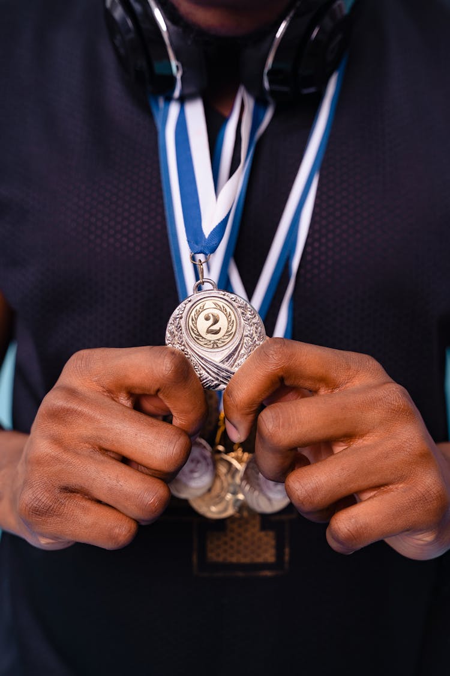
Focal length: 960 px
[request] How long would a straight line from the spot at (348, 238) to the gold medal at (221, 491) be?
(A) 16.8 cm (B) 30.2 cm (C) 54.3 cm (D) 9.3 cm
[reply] (A) 16.8 cm
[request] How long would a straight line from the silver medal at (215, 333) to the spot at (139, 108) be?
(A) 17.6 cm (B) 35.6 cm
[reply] (A) 17.6 cm
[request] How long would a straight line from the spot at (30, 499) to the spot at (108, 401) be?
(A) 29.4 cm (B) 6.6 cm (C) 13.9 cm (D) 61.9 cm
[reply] (B) 6.6 cm
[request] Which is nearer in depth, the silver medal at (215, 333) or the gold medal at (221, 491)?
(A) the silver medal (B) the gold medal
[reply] (A) the silver medal
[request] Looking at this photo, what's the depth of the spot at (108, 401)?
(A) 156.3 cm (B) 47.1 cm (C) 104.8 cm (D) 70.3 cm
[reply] (B) 47.1 cm
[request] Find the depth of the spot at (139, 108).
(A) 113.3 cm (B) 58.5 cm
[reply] (B) 58.5 cm
